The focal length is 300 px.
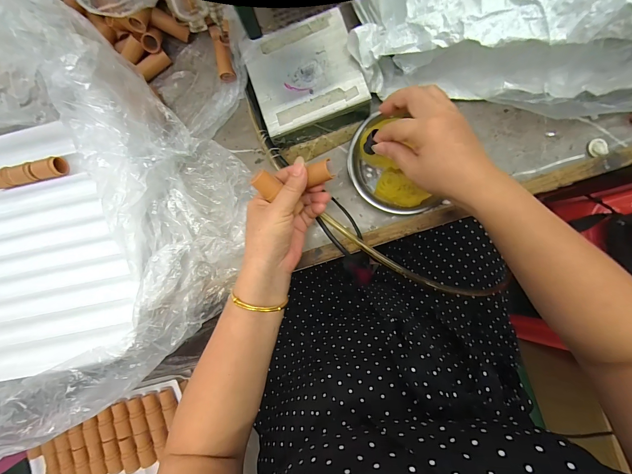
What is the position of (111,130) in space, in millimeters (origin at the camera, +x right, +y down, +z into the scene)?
(-222, -115, 320)

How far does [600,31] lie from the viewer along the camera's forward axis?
0.906 feet

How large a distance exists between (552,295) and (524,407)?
100 millimetres

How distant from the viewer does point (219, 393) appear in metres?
0.279

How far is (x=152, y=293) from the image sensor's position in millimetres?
322

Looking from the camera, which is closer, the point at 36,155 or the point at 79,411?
the point at 79,411

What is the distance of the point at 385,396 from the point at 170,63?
0.477 m

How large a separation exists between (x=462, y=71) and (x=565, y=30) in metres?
0.103

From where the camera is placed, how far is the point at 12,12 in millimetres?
256

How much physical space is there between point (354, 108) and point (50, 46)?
11.77 inches

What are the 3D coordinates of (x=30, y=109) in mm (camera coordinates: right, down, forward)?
(-379, -169, 389)

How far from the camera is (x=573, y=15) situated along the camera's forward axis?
0.895 feet

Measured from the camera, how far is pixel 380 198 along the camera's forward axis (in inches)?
14.82

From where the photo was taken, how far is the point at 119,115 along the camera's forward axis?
31.2 centimetres

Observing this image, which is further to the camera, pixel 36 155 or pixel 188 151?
pixel 36 155

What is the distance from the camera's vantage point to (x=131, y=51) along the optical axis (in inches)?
14.88

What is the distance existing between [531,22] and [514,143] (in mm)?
132

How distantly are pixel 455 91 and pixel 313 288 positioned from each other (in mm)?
321

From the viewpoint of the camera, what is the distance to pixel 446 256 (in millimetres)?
457

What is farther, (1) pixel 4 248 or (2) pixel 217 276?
(1) pixel 4 248

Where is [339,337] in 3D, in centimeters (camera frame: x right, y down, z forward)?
(2.8, 12.2, 36.0)
